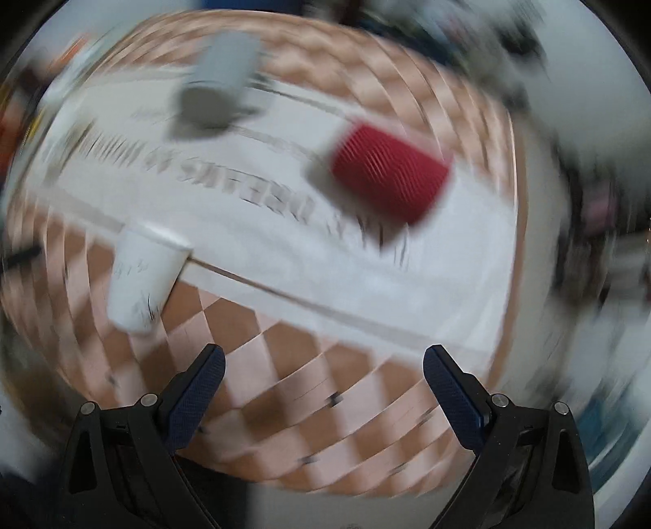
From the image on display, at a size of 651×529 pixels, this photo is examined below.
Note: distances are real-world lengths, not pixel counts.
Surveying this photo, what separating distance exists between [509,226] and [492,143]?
0.139 meters

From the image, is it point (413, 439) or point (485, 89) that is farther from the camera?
point (485, 89)

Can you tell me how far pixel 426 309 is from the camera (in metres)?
0.241

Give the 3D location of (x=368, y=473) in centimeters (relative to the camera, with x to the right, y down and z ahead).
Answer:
(5.1, 22.4, 21.7)

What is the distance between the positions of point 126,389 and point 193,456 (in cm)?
9.8

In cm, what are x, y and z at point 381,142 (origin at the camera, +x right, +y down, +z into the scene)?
(4.8, -11.0, 18.1)

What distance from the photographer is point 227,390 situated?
0.201 metres

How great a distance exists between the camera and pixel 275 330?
0.703ft

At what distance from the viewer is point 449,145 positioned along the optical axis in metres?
0.265

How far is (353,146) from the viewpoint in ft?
0.617

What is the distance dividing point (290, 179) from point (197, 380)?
19.6 cm

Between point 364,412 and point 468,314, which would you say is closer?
point 364,412

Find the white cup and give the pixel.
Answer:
(142, 277)

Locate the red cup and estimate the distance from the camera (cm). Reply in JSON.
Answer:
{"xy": [387, 174], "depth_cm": 19.0}

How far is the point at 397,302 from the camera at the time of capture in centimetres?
23.6

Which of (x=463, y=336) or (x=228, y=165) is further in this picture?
(x=463, y=336)

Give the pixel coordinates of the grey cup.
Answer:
(219, 81)

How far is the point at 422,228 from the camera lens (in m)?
0.246

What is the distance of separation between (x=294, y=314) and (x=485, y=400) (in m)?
0.173

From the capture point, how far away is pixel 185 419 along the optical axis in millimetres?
70
